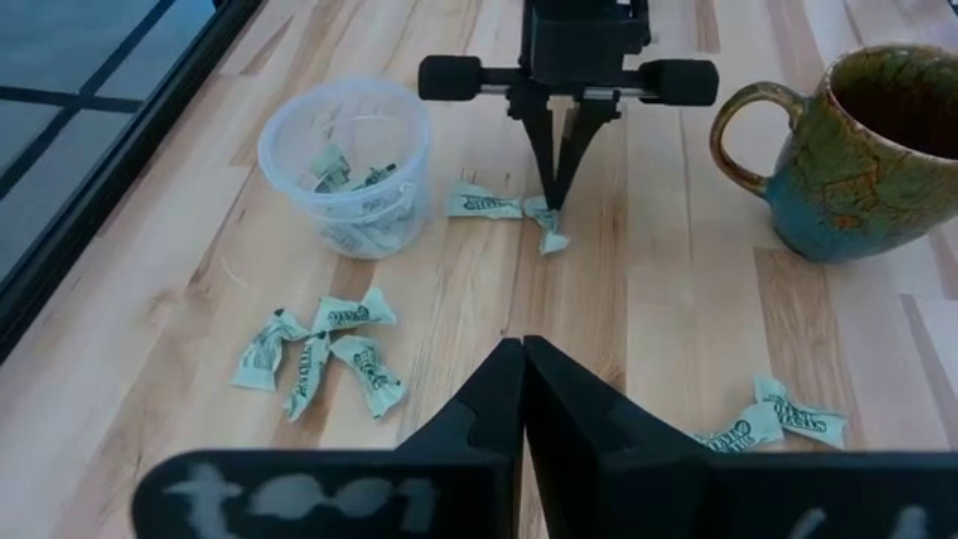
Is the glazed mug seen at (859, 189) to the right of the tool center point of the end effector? yes
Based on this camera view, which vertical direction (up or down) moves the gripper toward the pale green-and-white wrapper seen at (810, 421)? down
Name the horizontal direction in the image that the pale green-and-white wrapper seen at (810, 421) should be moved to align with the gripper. left
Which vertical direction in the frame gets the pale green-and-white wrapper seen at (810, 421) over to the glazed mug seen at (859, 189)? up
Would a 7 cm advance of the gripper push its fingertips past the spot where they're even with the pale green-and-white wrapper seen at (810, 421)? no
